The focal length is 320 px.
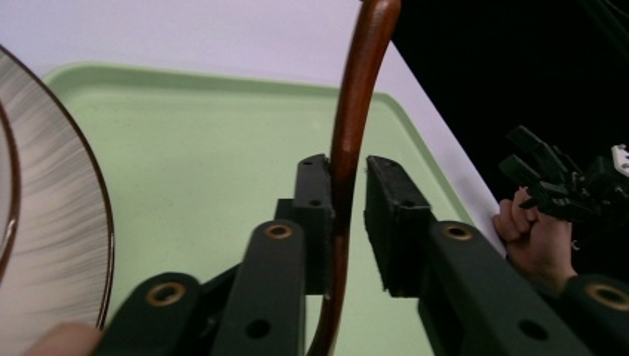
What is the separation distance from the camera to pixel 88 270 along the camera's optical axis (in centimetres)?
9.6

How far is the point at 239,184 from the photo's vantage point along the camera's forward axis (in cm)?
18.6

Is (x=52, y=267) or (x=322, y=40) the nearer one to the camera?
(x=52, y=267)

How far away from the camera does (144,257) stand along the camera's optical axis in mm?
134

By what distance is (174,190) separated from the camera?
15.7 cm

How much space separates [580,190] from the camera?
1.283 ft

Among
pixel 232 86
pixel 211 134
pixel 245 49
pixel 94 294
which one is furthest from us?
pixel 245 49

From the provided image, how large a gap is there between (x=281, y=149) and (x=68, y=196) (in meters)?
0.137

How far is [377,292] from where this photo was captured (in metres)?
0.224

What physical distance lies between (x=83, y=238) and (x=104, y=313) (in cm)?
2.5

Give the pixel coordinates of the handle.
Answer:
[362,73]

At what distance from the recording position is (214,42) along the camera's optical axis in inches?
9.40

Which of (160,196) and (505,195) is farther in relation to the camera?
(505,195)

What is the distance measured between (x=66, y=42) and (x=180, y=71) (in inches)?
2.09

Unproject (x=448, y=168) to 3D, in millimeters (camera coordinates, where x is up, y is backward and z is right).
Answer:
(14, -468, 195)

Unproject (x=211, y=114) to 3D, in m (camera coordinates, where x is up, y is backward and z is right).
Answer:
(0.039, -0.196, -0.063)

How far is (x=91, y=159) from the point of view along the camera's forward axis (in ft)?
0.351

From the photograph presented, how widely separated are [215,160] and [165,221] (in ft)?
0.157
